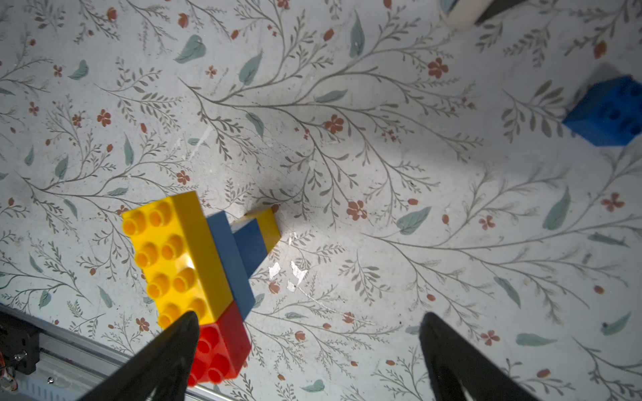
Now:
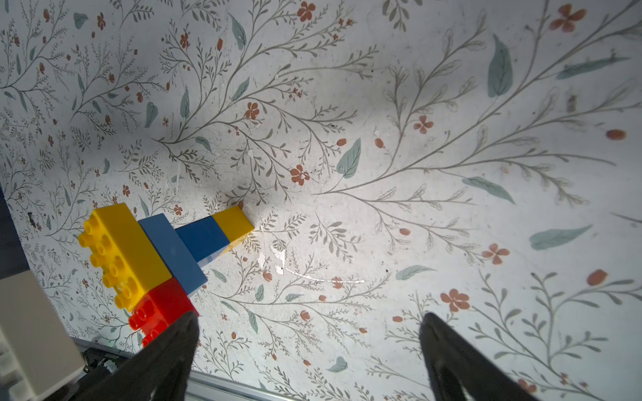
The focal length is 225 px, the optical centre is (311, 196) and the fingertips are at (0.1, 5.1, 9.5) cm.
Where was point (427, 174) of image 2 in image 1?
[470, 261]
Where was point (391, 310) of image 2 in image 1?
[388, 354]
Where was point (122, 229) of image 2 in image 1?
[194, 230]
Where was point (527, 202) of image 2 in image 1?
[528, 310]
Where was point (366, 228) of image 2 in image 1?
[399, 282]
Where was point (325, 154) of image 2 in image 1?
[392, 204]
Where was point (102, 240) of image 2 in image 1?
[170, 240]
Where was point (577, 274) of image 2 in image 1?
[533, 368]
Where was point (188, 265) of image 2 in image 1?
[244, 284]
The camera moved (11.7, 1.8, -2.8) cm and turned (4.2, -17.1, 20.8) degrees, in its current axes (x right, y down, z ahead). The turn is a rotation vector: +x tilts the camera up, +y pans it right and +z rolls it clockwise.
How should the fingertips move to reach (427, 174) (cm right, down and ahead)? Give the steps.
Same point in image 1: (470, 261)
Lens distortion: small
With the camera's turn undone = (470, 261) rotated by (-4.2, 17.1, -20.8) degrees = (631, 206)
Disparity in x = 631 - 427 = 204 px
Pixels from centre = 631 - 311 = 320 px
Depth = (focal length × move right - pixels from centre × move ahead) / disparity = (225 × 11.7 - 320 × (-2.8)) / 204 = (2632.5 - (-896)) / 204 = 3528.5 / 204 = 17.3 cm
Right of the camera = (x - centre x) × depth / focal length = (427 - 311) × 17.3 / 225 = 8.9 cm
Down from the camera = (y - centre y) × depth / focal length = (174 - 196) × 17.3 / 225 = -1.7 cm
From the fingertips = (right, down, depth) - fingertips = (8.9, -1.7, 17.3) - (0.1, 5.1, 9.5) = (8.8, -6.8, 7.8) cm
Between the fingers? no
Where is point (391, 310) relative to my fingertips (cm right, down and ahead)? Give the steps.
Same point in image 1: (388, 354)
Lens distortion: small
With the camera's turn undone = (388, 354) rotated by (-4.2, 17.1, -20.8) degrees = (557, 356)
Disparity in x = 557 - 391 = 166 px
Pixels from centre = 557 - 311 = 246 px
Depth = (focal length × move right - pixels from centre × move ahead) / disparity = (225 × 11.7 - 246 × (-2.8)) / 166 = (2632.5 - (-688.8)) / 166 = 3321.3 / 166 = 20.0 cm
Right of the camera ≈ 7.1 cm
Down from the camera ≈ 9.4 cm
From the fingertips = (right, down, depth) - fingertips = (7.1, 9.4, 20.0) - (0.1, 5.1, 9.5) = (7.0, 4.3, 10.5) cm
Between the fingers? no
